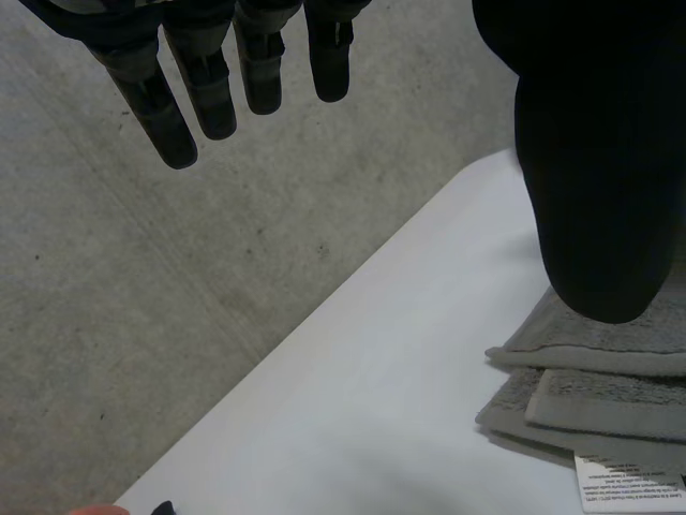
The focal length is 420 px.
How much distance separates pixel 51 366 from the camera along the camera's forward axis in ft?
1.785

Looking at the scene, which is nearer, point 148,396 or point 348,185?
point 148,396

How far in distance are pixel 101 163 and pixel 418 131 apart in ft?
2.042

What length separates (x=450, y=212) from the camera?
0.743 metres

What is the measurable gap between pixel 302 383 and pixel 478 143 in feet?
2.505

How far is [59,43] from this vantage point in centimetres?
58.4

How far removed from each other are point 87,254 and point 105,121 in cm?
19.5

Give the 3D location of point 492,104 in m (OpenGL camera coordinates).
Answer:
(0.377, 0.398, -1.064)

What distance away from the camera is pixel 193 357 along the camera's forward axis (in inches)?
25.05

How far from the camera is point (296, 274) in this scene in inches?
29.07

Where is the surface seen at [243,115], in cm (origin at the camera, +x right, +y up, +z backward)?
(-17.1, 24.8, -71.4)

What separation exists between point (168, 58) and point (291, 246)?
354 mm

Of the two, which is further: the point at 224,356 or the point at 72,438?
the point at 224,356

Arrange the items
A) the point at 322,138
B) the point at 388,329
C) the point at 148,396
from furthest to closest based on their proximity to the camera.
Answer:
the point at 322,138 → the point at 148,396 → the point at 388,329

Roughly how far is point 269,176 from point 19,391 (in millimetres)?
465

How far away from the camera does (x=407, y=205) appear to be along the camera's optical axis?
2.907 feet

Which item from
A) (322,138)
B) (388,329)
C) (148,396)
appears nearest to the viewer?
(388,329)

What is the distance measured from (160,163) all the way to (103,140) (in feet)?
0.263

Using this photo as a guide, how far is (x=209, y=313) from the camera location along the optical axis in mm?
656

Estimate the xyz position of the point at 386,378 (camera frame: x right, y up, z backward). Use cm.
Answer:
(4.2, -11.7, -41.9)

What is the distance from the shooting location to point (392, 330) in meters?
0.496

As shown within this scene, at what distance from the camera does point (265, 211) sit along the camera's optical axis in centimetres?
71.9

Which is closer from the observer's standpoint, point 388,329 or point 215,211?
point 388,329
